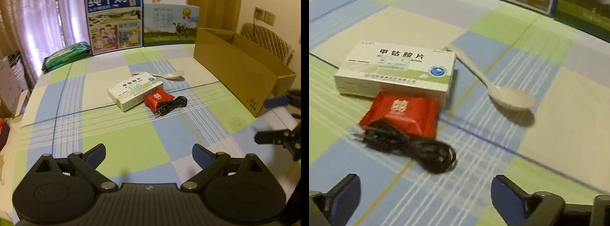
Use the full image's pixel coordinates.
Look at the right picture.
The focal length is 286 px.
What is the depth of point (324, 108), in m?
0.277
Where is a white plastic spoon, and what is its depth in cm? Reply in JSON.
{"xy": [496, 90], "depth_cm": 29.1}
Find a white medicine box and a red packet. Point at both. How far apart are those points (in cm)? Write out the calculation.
White medicine box: pixel (396, 73), depth ~ 28.0 cm
Red packet: pixel (403, 114), depth ~ 25.1 cm
Gap across the image ~ 4.2 cm
Depth gap = 28.0 - 25.1 = 2.9 cm
Straight-line distance = sqrt(gap across the image**2 + depth gap**2) = sqrt(4.2**2 + 2.9**2) = 5.1 cm
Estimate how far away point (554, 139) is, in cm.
25.5
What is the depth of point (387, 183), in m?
0.219
